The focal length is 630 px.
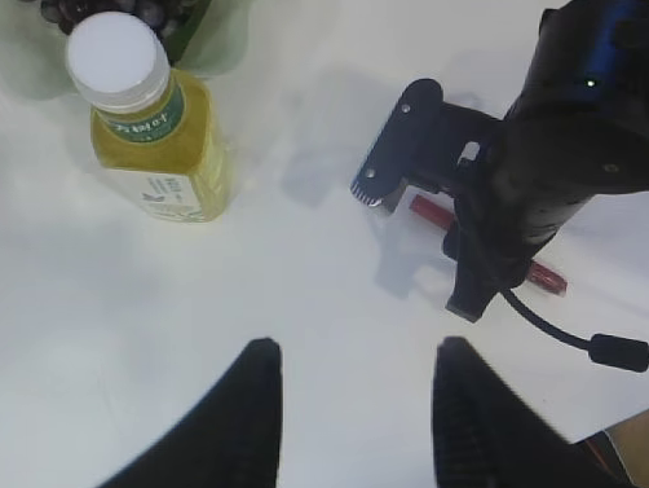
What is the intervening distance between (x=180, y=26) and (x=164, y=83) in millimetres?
194

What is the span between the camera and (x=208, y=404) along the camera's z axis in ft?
0.310

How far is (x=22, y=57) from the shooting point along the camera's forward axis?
44.0 centimetres

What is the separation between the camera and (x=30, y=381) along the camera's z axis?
1.458 feet

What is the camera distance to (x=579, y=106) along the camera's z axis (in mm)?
242

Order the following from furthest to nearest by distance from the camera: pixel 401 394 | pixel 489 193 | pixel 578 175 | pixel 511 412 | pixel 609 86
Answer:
pixel 401 394, pixel 489 193, pixel 578 175, pixel 609 86, pixel 511 412

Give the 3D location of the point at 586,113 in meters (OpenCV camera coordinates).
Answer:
(0.101, -0.051, 0.242)

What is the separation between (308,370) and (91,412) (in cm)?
14.8

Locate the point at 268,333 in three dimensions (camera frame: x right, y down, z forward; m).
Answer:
(-0.040, 0.063, 0.458)

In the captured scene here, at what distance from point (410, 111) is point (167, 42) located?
0.674 ft

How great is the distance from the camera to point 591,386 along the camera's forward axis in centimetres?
46.3

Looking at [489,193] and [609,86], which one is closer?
[609,86]

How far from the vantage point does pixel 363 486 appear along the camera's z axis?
443 millimetres

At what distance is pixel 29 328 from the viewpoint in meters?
0.450

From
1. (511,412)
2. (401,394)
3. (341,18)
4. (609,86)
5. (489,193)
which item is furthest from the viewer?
(341,18)

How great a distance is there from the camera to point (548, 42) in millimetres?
263

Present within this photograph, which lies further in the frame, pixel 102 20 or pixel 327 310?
pixel 327 310

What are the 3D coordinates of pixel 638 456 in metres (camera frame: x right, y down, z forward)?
(0.620, 0.418, 1.267)

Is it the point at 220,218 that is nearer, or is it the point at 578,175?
the point at 578,175

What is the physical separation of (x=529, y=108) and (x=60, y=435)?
0.365 metres

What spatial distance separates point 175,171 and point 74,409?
7.83 inches

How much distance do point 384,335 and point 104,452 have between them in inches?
8.03

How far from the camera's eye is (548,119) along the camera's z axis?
0.251 meters
